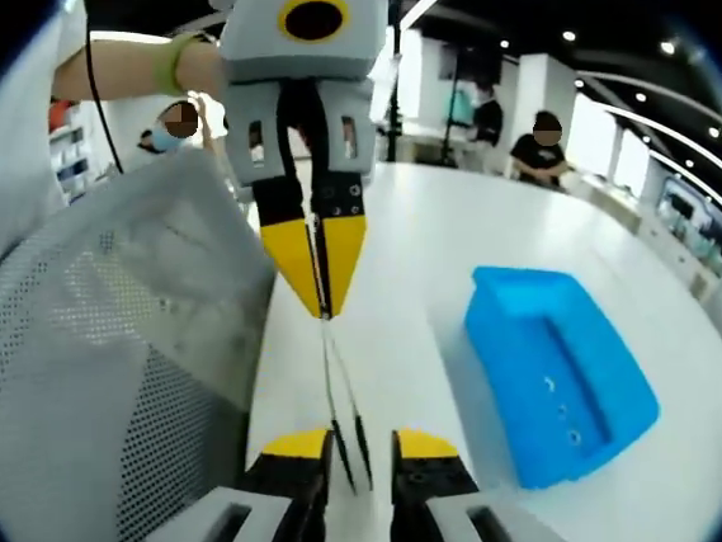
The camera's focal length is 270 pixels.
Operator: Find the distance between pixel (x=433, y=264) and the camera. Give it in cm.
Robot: 30.4
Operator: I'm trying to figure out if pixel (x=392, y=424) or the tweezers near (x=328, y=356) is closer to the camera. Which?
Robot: pixel (x=392, y=424)
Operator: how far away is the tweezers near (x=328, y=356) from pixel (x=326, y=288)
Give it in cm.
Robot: 8.6
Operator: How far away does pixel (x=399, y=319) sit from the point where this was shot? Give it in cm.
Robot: 22.8
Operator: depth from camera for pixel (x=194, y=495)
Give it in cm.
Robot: 9.8
